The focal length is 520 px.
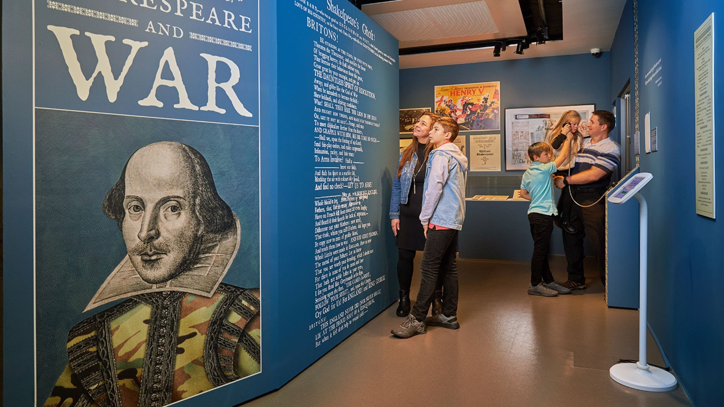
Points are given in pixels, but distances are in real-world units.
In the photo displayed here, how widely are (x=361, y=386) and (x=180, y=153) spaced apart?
1.55 m

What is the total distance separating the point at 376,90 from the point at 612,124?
232cm

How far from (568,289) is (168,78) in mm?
4256

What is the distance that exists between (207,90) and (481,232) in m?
5.35

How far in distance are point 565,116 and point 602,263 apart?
236 cm

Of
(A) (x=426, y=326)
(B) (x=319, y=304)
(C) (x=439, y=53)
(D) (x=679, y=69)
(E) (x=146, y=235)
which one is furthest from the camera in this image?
(C) (x=439, y=53)

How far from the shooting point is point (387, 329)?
12.8 feet

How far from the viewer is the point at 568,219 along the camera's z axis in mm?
5199

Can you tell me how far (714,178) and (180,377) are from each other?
244cm

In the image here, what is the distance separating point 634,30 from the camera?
4336mm

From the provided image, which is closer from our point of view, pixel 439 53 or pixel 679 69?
pixel 679 69

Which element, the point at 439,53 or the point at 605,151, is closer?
the point at 605,151

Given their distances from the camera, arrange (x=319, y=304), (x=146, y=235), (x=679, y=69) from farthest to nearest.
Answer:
(x=319, y=304)
(x=679, y=69)
(x=146, y=235)

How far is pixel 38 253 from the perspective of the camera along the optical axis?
76.0 inches

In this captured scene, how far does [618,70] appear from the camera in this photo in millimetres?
5613

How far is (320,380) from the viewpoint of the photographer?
9.51 ft

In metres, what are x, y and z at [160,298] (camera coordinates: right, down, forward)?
(-0.89, 0.42, 2.28)

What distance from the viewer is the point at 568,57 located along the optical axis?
22.4 feet

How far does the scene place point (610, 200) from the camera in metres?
2.72

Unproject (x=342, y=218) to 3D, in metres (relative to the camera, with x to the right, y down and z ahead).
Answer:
(-0.13, 0.10, 3.55)

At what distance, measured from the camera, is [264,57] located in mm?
2678

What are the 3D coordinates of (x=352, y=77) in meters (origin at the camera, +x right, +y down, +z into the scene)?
(-0.07, -0.91, 3.74)

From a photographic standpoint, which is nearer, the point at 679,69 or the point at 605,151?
the point at 679,69
